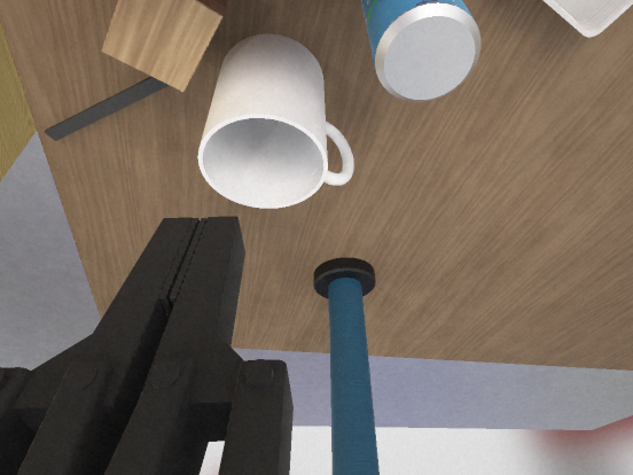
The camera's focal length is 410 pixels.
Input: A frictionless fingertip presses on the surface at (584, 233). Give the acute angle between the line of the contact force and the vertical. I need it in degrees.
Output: 0
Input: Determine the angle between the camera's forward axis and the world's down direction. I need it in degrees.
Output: 53
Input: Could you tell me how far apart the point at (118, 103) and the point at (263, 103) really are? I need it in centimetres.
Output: 17.9
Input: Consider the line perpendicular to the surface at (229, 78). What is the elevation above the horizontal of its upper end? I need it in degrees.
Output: 0
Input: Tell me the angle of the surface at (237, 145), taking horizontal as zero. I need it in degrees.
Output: 90
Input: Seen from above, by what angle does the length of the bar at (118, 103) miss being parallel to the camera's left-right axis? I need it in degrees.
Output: 27
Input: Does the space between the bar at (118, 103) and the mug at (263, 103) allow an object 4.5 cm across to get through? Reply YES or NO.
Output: NO
